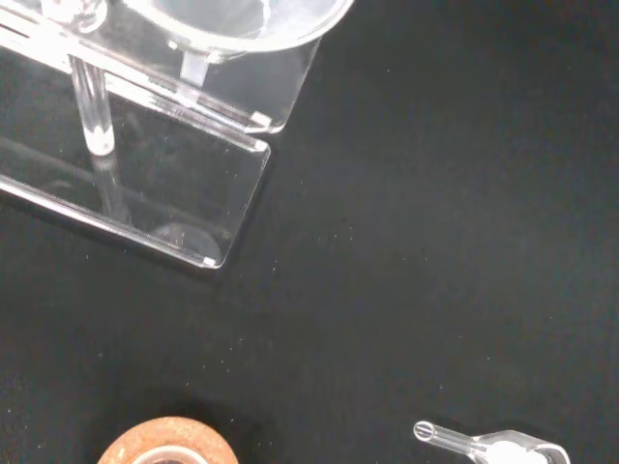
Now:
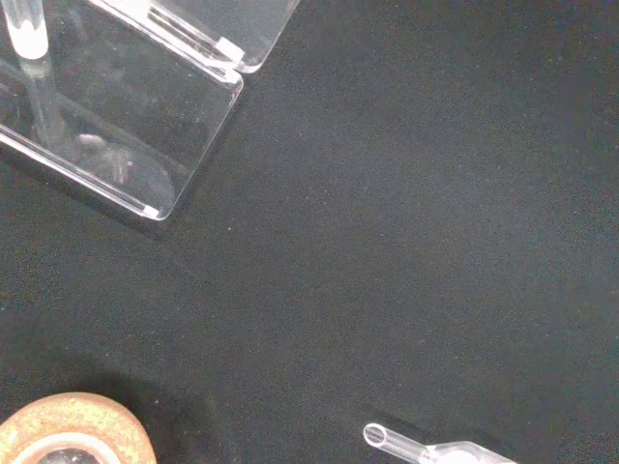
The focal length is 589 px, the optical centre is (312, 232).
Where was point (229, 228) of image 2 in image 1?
[274, 268]
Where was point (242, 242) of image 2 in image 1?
[286, 278]
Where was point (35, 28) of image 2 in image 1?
[104, 131]
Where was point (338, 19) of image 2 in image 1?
[341, 87]
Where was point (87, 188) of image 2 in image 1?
[157, 250]
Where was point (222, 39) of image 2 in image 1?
[256, 112]
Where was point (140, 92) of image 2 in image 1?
[189, 168]
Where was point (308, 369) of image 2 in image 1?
[357, 381]
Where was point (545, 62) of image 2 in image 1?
[526, 94]
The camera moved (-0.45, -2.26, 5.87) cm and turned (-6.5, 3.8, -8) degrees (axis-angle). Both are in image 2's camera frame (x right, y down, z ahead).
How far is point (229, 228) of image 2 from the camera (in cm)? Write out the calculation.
Same point in image 1: (274, 268)
Lens distortion: small
Corrected for the turn = (274, 268) rotated by (6.5, -3.8, 8) degrees = (235, 193)
Shift in y = 193 − 228 = -35 px
Pixels from centre = 193 − 232 = -39 px
Depth = (focal length × move down − pixels from centre × move ahead) ÷ shift = (589 × (-2.26) − (-39) × 5.87) ÷ (-35) = (-1331.14 − (-228.93)) ÷ (-35) = -1102.21 ÷ (-35) = 31.5 cm
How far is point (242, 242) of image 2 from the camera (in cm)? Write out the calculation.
Same point in image 1: (286, 278)
Lens distortion: small
Corrected for the turn = (286, 278) rotated by (6.5, -3.8, 8) degrees = (245, 205)
Shift in y = 205 − 242 = -37 px
Pixels from centre = 205 − 232 = -27 px
Depth = (focal length × move down − pixels from centre × move ahead) ÷ shift = (589 × (-2.26) − (-27) × 5.87) ÷ (-37) = (-1331.14 − (-158.49)) ÷ (-37) = -1172.65 ÷ (-37) = 31.7 cm
